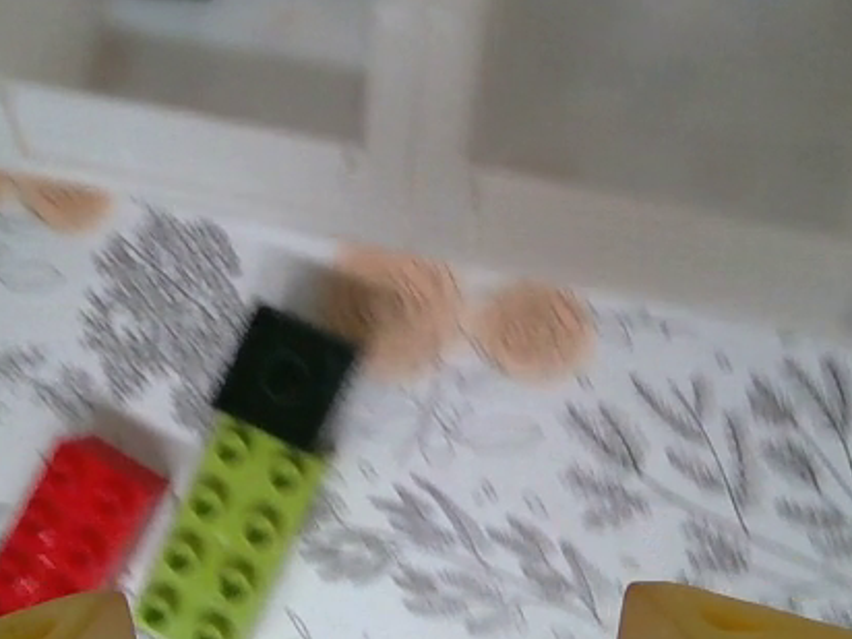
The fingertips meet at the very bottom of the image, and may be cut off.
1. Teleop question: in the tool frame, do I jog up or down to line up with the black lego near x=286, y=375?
down
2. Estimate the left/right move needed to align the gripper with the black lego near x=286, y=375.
0.022 m to the left
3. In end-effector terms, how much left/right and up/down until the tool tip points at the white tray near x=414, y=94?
0.009 m to the right / 0.043 m up
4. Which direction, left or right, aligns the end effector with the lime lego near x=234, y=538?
left
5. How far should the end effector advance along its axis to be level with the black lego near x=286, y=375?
0.118 m
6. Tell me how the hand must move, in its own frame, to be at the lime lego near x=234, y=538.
0.036 m to the left / 0.073 m down / 0.102 m forward
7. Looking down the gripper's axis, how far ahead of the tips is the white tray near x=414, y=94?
0.103 m
